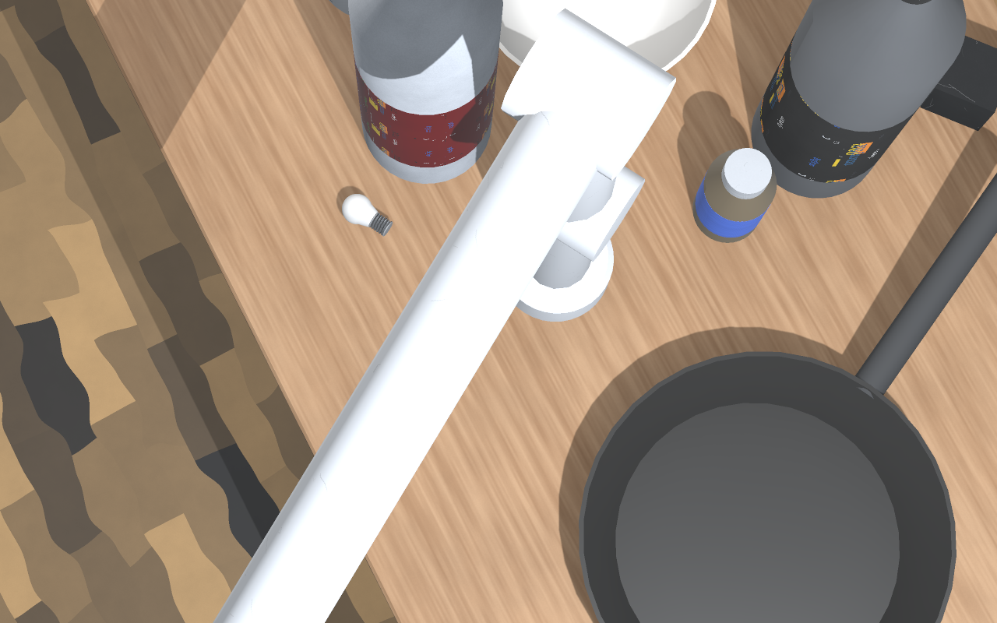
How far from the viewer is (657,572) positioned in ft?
4.35

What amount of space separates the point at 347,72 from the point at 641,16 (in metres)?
0.20

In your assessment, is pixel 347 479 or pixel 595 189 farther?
pixel 595 189

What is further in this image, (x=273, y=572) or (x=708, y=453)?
(x=708, y=453)

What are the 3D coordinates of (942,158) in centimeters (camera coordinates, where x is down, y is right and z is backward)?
(-10.4, 30.3, -139.3)

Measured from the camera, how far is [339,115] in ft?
4.55

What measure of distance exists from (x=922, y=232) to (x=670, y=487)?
0.25 m

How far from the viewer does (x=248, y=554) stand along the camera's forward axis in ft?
6.71

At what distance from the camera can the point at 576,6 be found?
4.603ft

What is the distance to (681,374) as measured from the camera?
51.61 inches

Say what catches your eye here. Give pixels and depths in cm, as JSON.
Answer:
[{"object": "cube", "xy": [967, 86], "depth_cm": 135.9}]

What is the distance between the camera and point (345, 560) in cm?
92.4

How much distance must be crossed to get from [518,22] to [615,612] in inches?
15.87

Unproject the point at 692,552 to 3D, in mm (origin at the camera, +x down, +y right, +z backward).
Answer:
(157, 126, -1329)

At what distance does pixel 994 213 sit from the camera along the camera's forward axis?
1.31 metres

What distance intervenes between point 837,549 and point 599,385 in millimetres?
188

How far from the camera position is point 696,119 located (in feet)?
4.57

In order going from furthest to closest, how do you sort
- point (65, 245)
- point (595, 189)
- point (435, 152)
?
point (65, 245), point (435, 152), point (595, 189)
